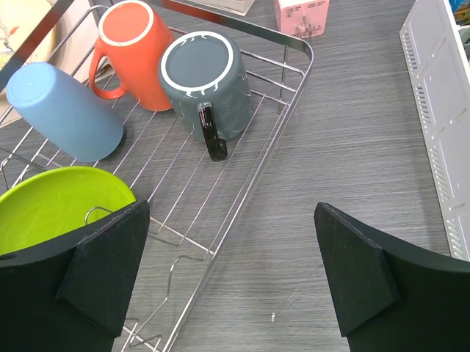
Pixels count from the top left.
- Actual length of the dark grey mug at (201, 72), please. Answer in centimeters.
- 11.6 centimeters
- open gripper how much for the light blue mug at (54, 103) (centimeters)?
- 6.6 centimeters
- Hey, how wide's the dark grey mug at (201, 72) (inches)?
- 3.1 inches
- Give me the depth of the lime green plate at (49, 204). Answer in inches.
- 9.7 inches
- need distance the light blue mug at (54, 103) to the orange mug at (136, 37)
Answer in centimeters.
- 9.9 centimeters
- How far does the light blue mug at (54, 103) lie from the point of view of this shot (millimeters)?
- 267 millimeters
